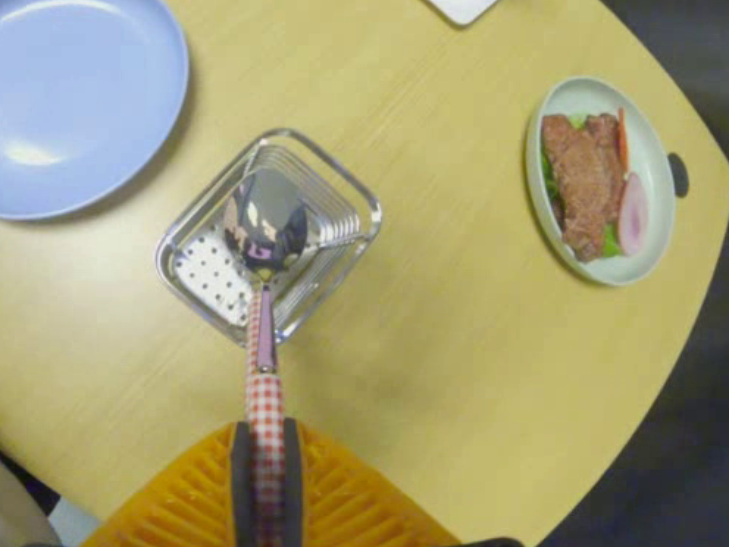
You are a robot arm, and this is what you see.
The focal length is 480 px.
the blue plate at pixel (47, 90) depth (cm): 26.3
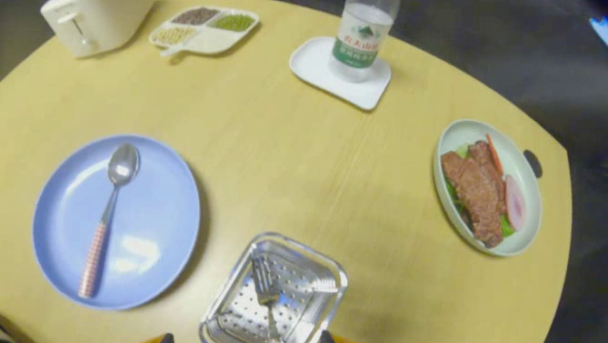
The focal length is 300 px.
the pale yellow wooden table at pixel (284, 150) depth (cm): 35.1
